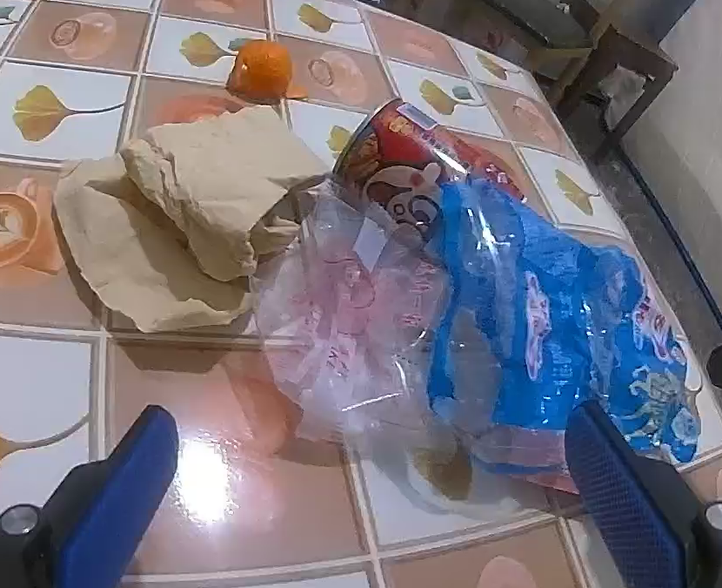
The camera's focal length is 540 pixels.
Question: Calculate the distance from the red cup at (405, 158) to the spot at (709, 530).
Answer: around 220 millimetres

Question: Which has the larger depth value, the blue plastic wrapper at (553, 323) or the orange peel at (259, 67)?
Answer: the orange peel

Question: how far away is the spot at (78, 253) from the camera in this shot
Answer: around 204 millimetres

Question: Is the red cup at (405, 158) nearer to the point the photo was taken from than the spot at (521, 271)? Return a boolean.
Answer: false

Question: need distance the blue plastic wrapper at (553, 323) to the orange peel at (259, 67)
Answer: around 239 millimetres

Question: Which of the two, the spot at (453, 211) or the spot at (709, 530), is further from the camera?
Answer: the spot at (453, 211)

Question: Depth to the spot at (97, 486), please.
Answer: around 85 millimetres

